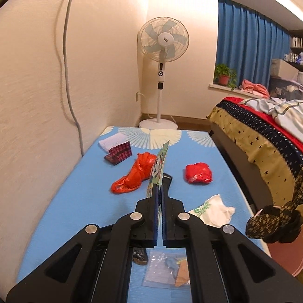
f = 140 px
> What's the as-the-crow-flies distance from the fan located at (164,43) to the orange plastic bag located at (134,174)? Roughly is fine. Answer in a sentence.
The distance from the fan located at (164,43) to the orange plastic bag located at (134,174) is 109 centimetres.
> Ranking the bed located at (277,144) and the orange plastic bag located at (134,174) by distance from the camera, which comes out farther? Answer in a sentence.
Of the bed located at (277,144) and the orange plastic bag located at (134,174), the one farther from the camera is the bed.
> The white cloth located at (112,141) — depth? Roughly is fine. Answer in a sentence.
From where the picture was taken, the white cloth located at (112,141) is about 48 centimetres away.
